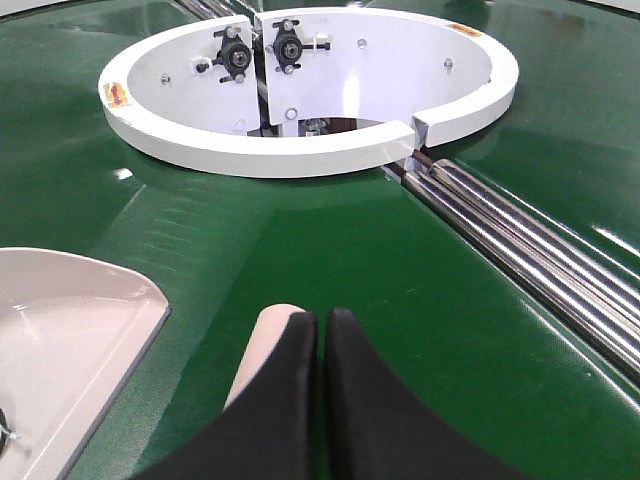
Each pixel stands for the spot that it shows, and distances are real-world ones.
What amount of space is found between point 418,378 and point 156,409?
18.8 centimetres

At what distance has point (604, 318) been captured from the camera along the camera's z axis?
41.1cm

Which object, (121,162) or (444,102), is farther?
(444,102)

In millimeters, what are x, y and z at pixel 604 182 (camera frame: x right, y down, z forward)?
(329, -49, 576)

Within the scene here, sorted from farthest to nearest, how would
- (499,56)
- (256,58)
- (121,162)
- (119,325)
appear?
(256,58) → (499,56) → (121,162) → (119,325)

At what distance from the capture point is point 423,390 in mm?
355

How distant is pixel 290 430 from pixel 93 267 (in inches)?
15.23

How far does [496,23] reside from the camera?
1.094 metres

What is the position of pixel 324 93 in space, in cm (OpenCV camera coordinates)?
(1.2, -29.2, 110.2)

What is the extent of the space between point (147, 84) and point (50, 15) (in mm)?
540

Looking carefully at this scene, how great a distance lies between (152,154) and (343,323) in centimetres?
42.1

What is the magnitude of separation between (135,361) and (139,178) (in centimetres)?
27.1

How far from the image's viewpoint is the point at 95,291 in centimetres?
42.3

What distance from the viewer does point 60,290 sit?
1.390 feet

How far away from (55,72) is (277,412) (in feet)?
3.112

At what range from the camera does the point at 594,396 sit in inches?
13.74

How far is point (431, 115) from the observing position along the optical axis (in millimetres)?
625

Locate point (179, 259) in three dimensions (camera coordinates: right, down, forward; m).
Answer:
(-0.133, 0.033, 0.471)

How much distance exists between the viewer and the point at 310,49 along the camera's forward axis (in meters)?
1.037

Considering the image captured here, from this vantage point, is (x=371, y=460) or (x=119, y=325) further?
(x=119, y=325)

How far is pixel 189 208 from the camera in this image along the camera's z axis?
21.13 inches

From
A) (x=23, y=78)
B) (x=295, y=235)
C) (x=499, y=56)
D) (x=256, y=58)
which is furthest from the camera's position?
(x=256, y=58)

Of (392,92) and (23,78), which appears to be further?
(392,92)
